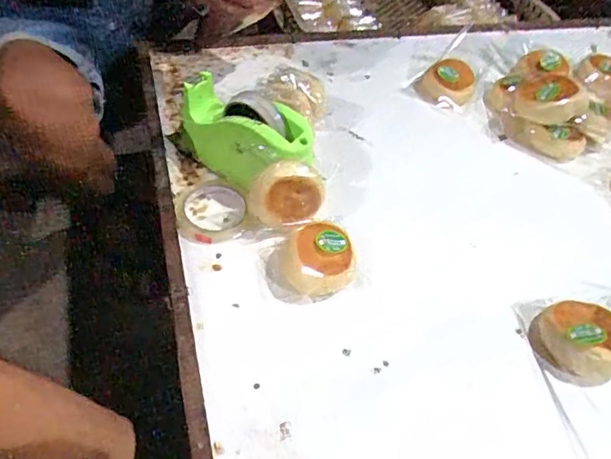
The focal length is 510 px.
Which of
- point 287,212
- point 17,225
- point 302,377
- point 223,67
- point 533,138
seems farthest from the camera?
point 223,67

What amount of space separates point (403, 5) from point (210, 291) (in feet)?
3.40

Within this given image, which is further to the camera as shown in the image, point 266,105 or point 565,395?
point 266,105

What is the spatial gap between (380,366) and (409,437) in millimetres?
75

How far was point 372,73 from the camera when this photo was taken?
86.2cm

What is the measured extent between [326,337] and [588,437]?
282 mm

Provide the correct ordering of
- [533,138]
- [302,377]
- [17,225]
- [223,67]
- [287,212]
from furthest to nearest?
[223,67] > [533,138] > [287,212] > [302,377] > [17,225]

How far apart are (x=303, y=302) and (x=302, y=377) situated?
86 millimetres

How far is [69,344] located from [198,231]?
0.635 ft

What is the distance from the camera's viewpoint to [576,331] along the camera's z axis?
1.753 ft

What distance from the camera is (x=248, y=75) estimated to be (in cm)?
84.3

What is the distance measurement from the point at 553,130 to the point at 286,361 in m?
0.53

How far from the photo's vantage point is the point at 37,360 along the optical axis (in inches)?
19.43

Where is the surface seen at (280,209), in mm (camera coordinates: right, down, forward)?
(-30, -24, 610)

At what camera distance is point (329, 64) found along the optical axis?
872mm

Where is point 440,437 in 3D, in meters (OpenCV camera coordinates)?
(0.132, 0.203, 0.499)

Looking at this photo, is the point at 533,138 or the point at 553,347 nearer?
the point at 553,347

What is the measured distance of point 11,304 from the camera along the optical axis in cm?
47.0

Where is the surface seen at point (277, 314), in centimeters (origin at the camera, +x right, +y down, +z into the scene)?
(-3.1, 9.4, 56.8)

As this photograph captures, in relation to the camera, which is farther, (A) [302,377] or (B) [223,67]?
(B) [223,67]

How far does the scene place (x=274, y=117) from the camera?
647mm

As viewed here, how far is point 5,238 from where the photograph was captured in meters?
0.45

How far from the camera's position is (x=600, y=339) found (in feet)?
1.74
